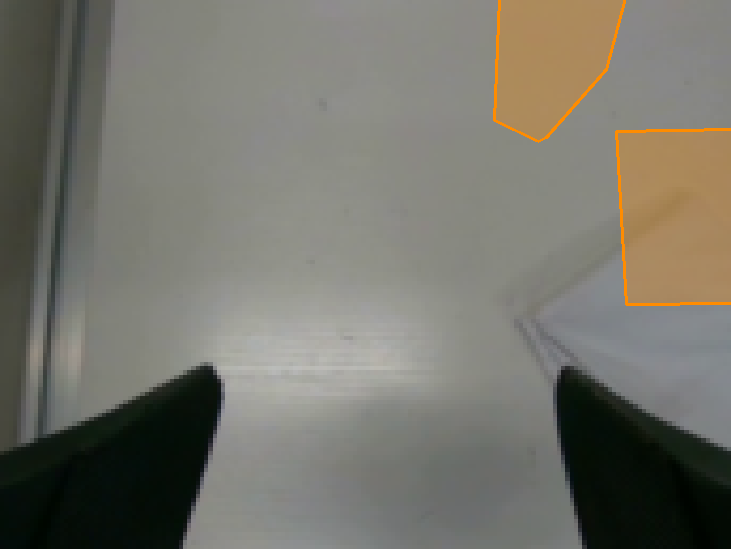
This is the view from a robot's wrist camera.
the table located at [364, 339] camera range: 38.8 centimetres
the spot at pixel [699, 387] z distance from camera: 37.4 centimetres
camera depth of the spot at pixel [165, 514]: 11.5 centimetres
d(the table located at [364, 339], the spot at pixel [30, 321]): 23.3 centimetres
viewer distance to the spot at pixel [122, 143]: 42.0 centimetres
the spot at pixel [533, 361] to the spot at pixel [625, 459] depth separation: 28.9 centimetres
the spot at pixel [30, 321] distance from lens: 41.4 centimetres
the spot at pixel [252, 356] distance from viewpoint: 38.8 centimetres
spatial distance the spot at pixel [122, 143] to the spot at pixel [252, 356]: 17.7 centimetres
